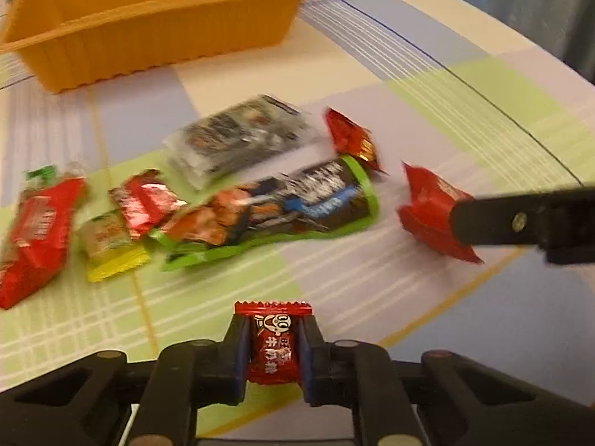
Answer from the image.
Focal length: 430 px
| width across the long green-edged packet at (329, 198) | 31 millimeters |
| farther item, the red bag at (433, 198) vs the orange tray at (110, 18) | The orange tray |
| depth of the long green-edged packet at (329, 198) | 211 millimeters |
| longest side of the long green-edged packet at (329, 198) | 107 millimeters |
